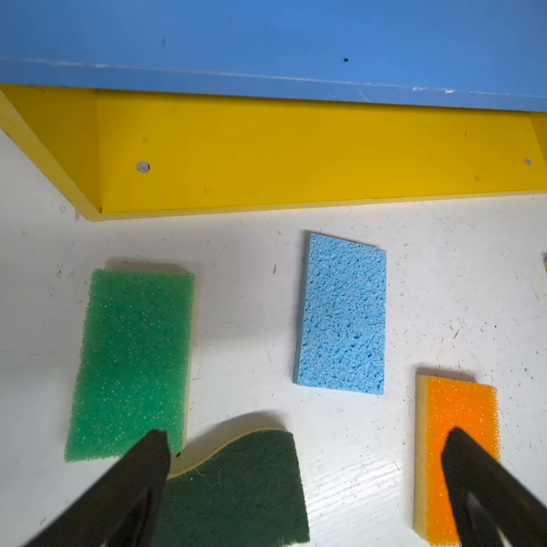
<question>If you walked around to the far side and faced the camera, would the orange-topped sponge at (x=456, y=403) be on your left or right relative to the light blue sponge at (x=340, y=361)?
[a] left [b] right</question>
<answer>a</answer>
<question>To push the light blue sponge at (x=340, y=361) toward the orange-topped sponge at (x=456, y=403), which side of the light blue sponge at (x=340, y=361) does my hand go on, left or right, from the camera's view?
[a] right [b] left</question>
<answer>b</answer>
